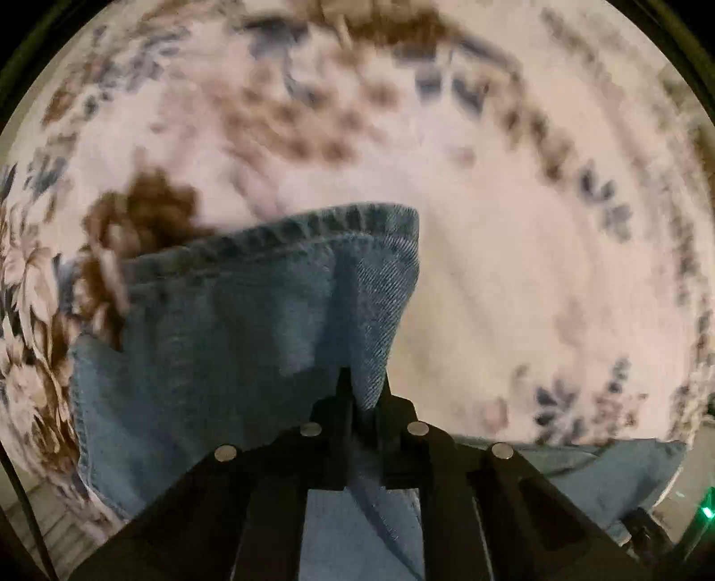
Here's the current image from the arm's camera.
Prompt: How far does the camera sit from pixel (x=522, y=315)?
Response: 13.3cm

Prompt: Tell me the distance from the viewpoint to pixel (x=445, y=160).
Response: 12.7cm

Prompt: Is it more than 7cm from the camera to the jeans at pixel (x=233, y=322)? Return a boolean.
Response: true

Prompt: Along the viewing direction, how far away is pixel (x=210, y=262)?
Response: 11.5cm

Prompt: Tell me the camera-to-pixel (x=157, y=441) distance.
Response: 10.9cm

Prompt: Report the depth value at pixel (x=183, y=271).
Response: 11.4cm

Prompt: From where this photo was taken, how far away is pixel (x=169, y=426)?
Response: 11.1cm

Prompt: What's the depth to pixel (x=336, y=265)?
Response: 11.3cm

